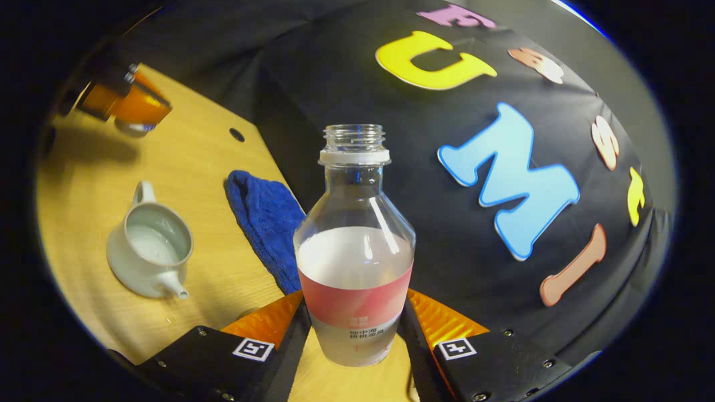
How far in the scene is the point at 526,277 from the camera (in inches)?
14.66

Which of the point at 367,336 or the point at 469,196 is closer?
the point at 367,336

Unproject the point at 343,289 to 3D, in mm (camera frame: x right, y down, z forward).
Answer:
(-6, 39, 78)

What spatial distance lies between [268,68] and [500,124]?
0.854 metres

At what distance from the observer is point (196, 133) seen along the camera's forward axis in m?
0.370

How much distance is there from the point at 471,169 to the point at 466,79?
0.329 metres

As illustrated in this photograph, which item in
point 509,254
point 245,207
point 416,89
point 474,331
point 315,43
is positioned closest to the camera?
point 474,331

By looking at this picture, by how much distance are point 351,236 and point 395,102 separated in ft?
1.824

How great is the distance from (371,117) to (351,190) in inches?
20.27

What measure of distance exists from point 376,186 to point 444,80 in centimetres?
61.2

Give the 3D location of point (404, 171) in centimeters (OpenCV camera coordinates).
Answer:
(11.0, -7.8, 49.4)

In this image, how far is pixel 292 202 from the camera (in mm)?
453

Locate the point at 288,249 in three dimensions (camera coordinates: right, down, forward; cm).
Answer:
(-10.9, 8.8, 32.2)

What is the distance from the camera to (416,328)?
0.086m

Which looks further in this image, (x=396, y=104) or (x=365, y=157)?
(x=396, y=104)

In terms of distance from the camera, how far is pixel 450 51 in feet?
1.670

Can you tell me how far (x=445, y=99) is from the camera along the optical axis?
0.491 m

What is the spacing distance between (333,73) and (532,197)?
701 mm

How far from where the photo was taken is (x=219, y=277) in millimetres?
204

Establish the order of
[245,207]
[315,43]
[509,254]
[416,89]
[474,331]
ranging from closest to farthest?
[474,331]
[245,207]
[509,254]
[416,89]
[315,43]

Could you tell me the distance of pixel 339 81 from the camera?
1.865ft

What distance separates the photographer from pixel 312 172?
1.853 feet

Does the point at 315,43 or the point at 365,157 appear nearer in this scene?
the point at 365,157
